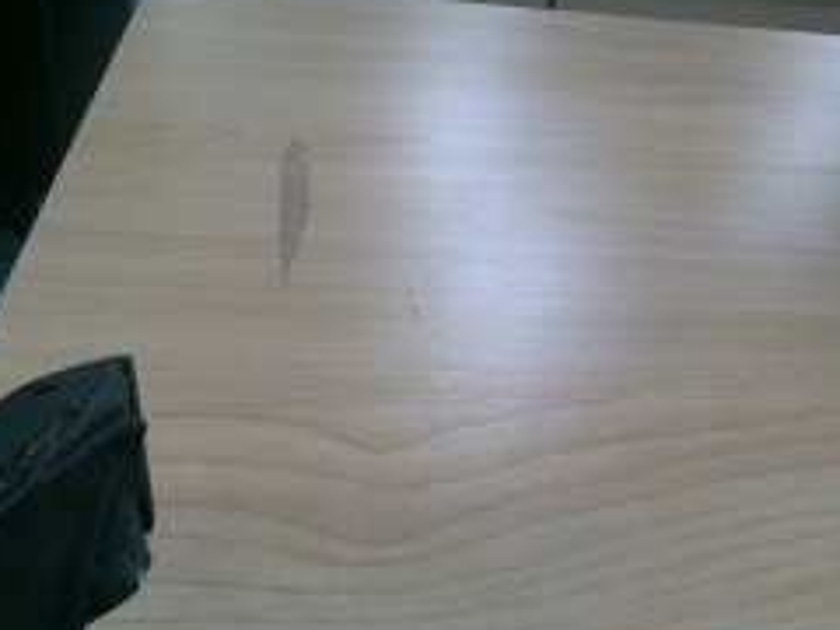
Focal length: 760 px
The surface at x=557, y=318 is 0.0 inches above the table.
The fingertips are 2.0 inches off the table.
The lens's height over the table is 4.9 inches.
